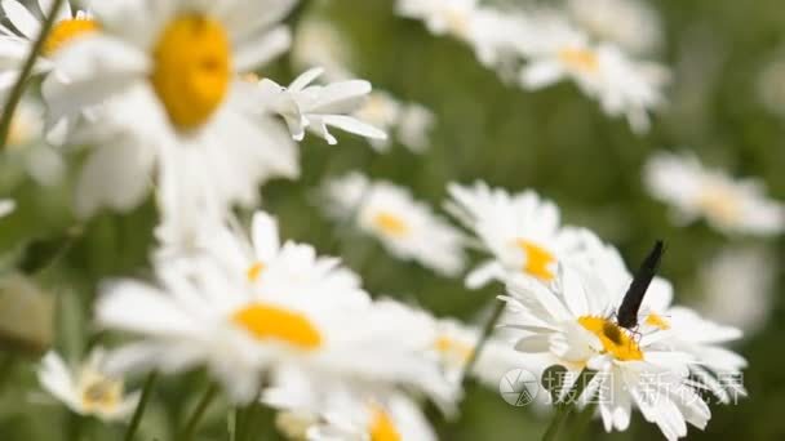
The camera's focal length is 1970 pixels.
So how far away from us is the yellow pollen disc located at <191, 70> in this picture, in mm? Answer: 389 mm.
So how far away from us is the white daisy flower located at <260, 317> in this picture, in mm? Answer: 384 mm.
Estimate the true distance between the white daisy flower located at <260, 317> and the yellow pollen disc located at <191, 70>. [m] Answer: 0.051 m.
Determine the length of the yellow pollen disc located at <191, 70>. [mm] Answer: 23 mm.
